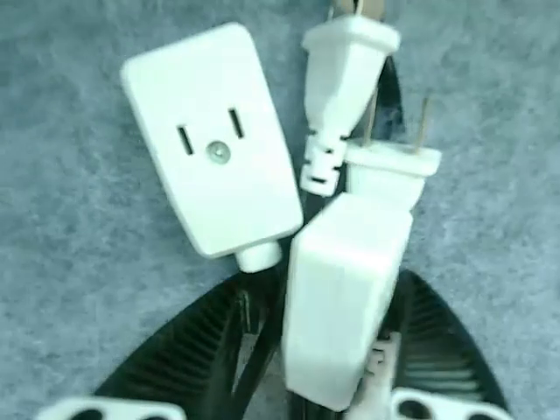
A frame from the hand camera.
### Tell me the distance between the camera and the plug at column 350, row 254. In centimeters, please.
8.0 cm.

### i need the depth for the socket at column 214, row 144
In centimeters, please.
8.8 cm.

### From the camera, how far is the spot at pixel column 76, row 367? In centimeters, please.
12.1 cm.

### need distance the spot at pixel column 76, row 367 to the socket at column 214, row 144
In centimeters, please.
8.6 cm.

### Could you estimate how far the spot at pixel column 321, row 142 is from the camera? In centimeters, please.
9.1 cm.

